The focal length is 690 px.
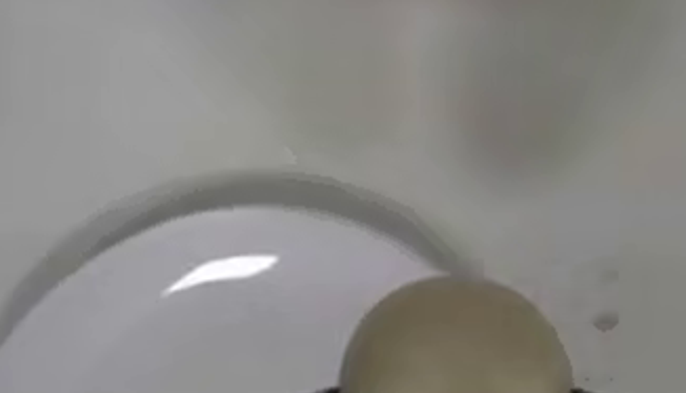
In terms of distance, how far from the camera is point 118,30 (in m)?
0.429

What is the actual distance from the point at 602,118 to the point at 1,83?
0.371m

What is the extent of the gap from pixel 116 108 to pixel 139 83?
2.0cm

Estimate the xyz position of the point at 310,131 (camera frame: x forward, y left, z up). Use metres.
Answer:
(0.434, 0.019, 0.039)

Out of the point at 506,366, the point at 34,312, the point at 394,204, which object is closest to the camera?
the point at 506,366

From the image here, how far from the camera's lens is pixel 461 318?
0.743ft

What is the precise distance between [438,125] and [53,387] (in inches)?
10.68

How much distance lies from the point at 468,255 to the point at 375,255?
69 millimetres

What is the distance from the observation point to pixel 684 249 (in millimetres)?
452

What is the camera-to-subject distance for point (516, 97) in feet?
1.481

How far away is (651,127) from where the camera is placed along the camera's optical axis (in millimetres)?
460

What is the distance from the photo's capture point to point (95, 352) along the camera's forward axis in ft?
1.296

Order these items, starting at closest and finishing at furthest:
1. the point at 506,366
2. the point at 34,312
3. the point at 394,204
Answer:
1. the point at 506,366
2. the point at 34,312
3. the point at 394,204

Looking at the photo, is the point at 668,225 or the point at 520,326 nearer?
the point at 520,326

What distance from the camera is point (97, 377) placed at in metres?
0.396

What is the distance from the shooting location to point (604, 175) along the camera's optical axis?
1.483ft

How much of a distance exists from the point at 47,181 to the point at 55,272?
0.051 metres

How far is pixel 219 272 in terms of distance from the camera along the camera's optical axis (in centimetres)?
40.4

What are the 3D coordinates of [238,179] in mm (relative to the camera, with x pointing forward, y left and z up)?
(425, 61, 9)

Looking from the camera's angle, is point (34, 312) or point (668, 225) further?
point (668, 225)

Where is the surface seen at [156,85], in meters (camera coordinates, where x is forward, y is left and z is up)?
(0.427, 0.108, 0.065)

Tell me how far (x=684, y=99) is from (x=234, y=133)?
1.012 feet

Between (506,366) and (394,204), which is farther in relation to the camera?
(394,204)
